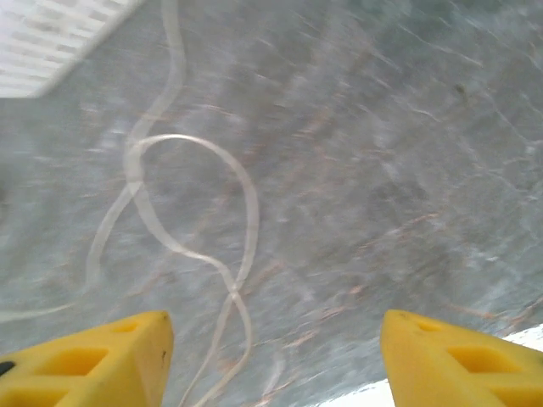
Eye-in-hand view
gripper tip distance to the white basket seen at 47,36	205 mm
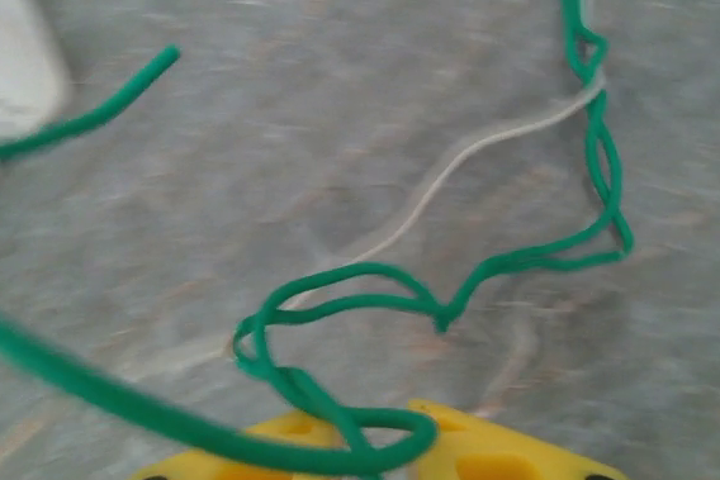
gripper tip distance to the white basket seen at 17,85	223 mm
